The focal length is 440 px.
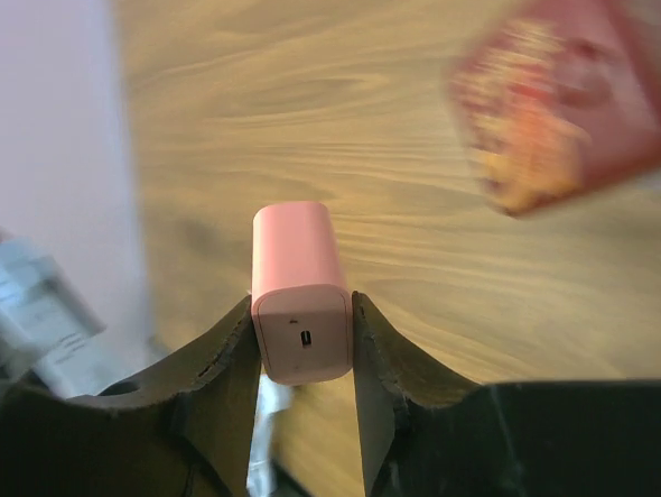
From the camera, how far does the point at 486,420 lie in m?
0.035

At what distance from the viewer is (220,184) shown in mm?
497

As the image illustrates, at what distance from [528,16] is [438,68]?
81 mm

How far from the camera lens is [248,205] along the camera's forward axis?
45.2cm

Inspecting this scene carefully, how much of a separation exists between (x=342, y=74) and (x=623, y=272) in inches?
8.42

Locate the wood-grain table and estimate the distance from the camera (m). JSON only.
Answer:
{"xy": [332, 109], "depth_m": 0.326}

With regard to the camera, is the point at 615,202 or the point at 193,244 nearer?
the point at 615,202

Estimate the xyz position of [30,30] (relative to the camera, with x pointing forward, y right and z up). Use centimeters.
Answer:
(66.6, -46.2, 33.5)

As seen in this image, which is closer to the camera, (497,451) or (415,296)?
(497,451)

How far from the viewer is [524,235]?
0.744 feet

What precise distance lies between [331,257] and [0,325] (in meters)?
0.376

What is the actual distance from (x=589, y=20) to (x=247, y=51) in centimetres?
32.1

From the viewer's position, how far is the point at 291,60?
354mm

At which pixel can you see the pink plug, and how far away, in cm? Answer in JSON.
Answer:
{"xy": [298, 277], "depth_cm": 12.0}

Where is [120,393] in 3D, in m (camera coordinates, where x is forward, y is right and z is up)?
(0.071, -0.034, -0.024)

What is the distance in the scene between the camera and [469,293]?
259mm

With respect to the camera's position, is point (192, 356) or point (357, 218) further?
point (357, 218)

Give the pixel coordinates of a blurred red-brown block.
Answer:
[568,98]

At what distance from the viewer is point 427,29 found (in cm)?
25.0

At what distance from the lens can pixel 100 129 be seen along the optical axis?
0.750 m
